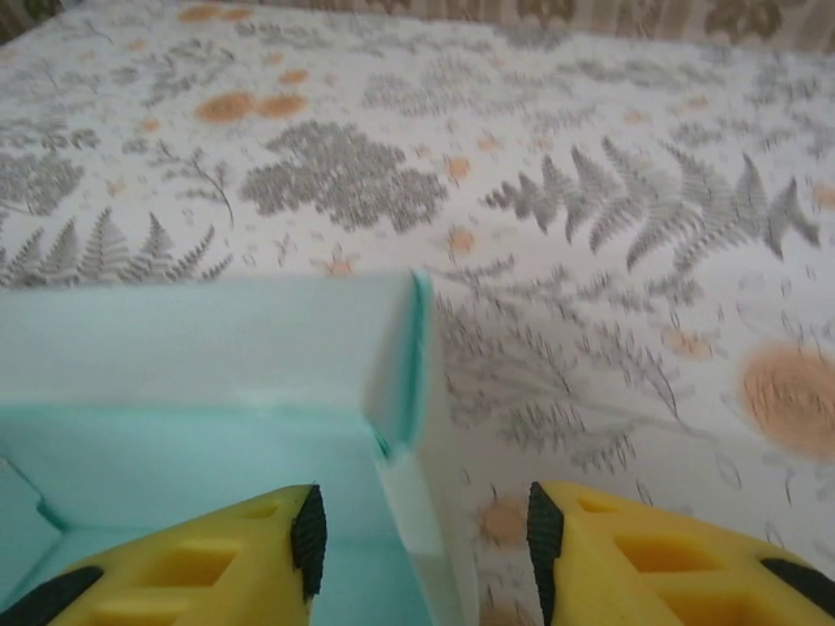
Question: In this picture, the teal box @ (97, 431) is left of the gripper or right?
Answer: Left

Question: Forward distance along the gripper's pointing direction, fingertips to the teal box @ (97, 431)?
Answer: 4.1 cm

